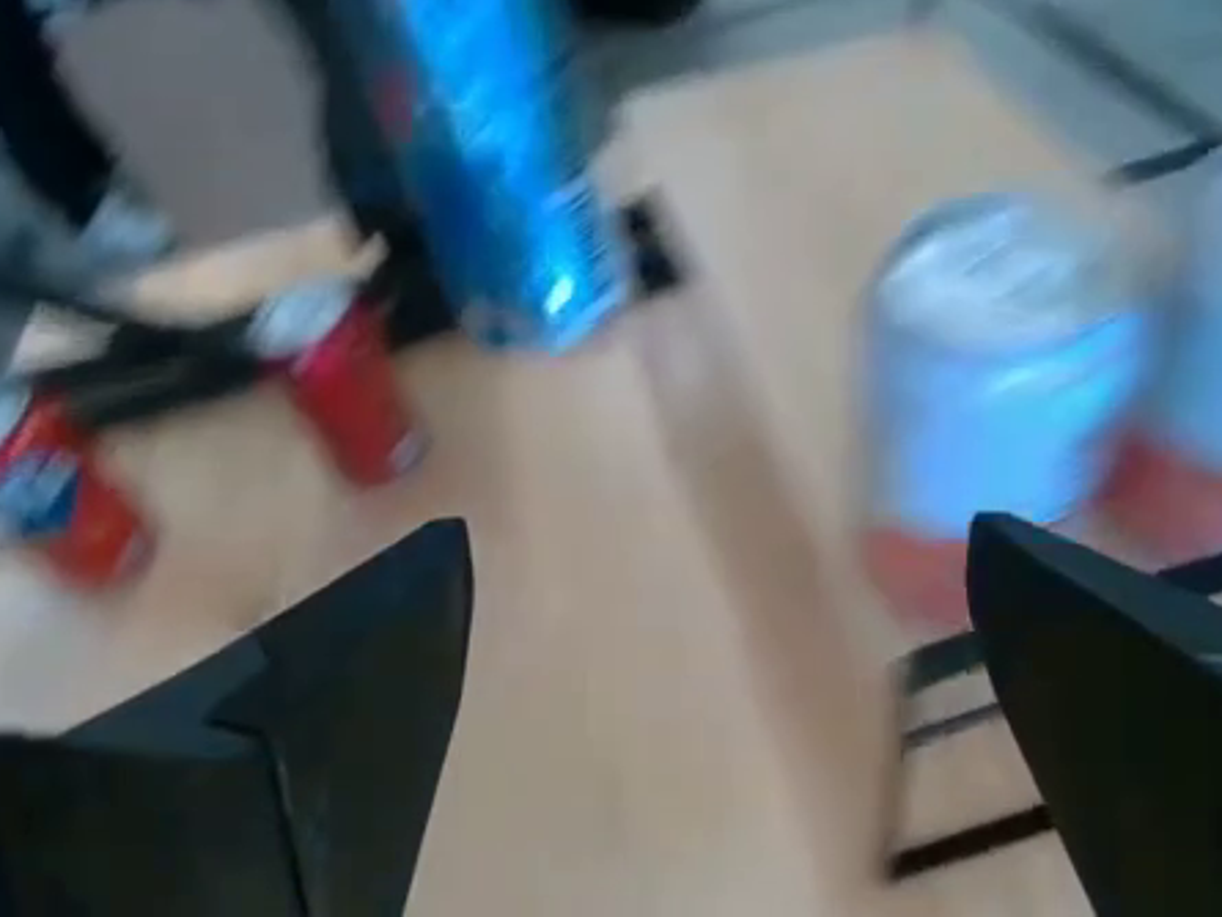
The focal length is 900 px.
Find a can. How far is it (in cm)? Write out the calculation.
Pixel: (6, 462)
Edge pixels: (14, 530), (77, 430)
Apparent size = sqrt((77 - 14)^2 + (530 - 430)^2) = 118 px
True size ≈ 6.0 cm
Distance = focal length * true size / apparent size = 900 * 6.0 / 118 = 45.8 cm
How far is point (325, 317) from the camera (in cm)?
47.0
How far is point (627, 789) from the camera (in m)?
0.404
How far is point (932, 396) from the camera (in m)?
0.205
